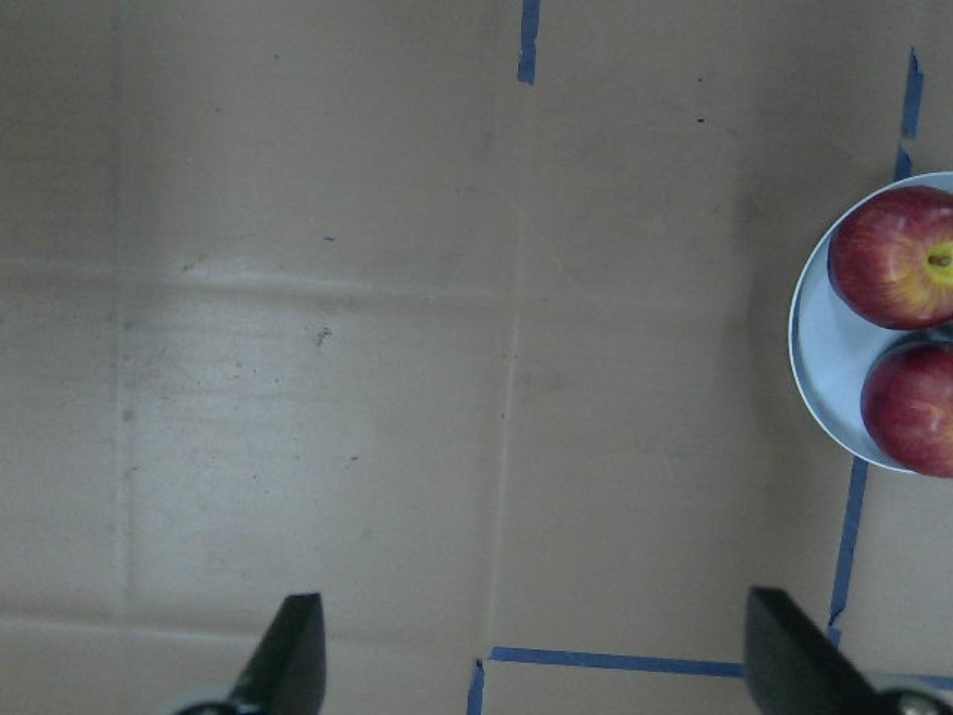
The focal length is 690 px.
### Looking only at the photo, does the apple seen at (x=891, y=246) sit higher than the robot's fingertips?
yes

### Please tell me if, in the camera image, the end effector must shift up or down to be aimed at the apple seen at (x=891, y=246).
up

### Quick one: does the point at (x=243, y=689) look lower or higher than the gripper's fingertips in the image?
lower

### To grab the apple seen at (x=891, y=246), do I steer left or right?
right

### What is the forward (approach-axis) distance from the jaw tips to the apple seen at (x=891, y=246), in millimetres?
214 millimetres

